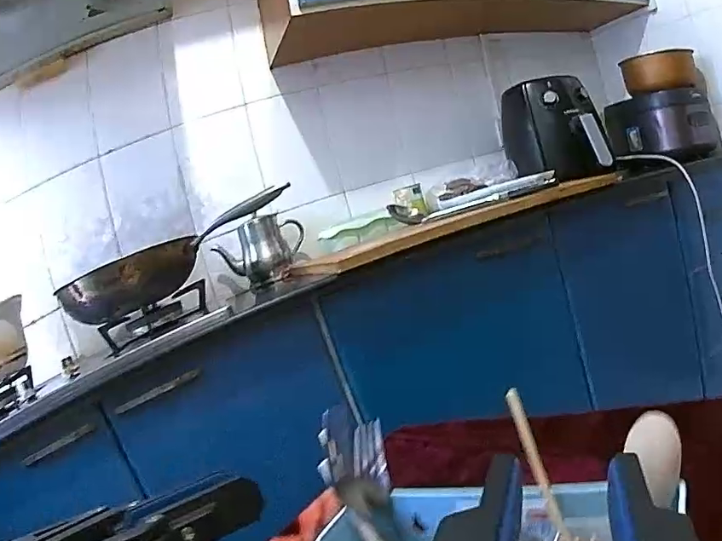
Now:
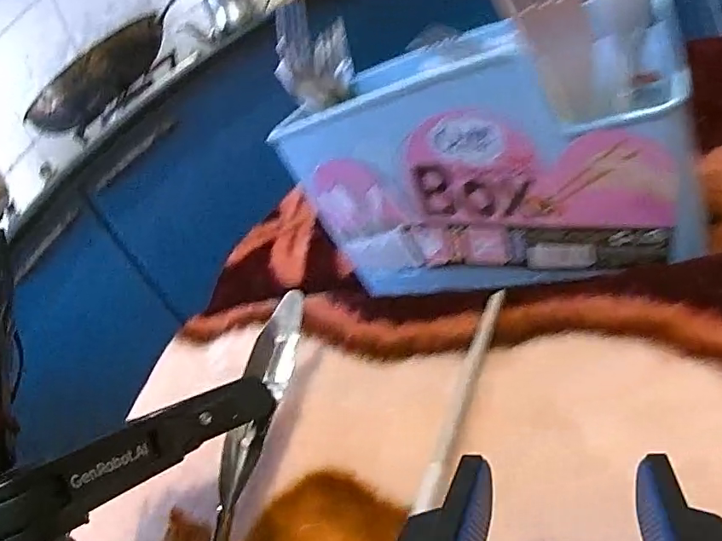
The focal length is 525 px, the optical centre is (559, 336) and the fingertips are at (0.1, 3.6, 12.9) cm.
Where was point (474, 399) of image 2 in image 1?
out of view
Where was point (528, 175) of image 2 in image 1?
out of view
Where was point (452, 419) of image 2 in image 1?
out of view
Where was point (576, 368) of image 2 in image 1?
out of view
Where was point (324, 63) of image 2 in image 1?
[363, 466]
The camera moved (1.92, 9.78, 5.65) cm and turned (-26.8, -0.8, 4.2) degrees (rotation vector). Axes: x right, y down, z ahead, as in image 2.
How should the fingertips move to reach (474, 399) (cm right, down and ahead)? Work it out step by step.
Match in image 1: out of view, so can't triangulate
Depth by eye: about 19.9 cm
Right of the camera = (x - centre x) * depth / focal length = (474 - 559) * 19.9 / 525 = -3.2 cm
Down from the camera = (y - centre y) * depth / focal length = (399 - 336) * 19.9 / 525 = 2.4 cm
Offset = (right, down, depth) - fingertips = (-3.2, 2.4, 19.9) - (0.1, 3.6, 12.9) = (-3.3, -1.2, 7.0) cm
If I closed now, would that point be between the fingertips? no
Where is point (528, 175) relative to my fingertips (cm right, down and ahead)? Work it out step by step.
Match in image 1: out of view, so can't triangulate
Depth by eye: about 19.9 cm
Right of the camera: about -1.3 cm
Down from the camera: about -6.4 cm
Offset = (right, down, depth) - fingertips = (-1.3, -6.4, 19.9) - (0.1, 3.6, 12.9) = (-1.4, -10.0, 7.0) cm
If I closed now, would that point be between the fingertips? no
